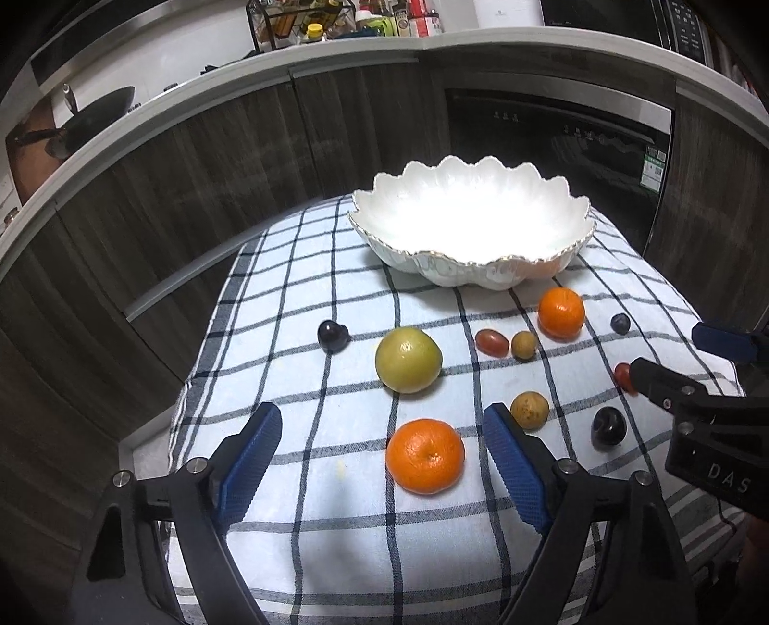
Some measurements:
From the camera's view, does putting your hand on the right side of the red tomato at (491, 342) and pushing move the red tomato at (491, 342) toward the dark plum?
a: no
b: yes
b
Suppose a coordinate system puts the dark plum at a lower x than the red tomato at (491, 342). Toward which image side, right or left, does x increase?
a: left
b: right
b
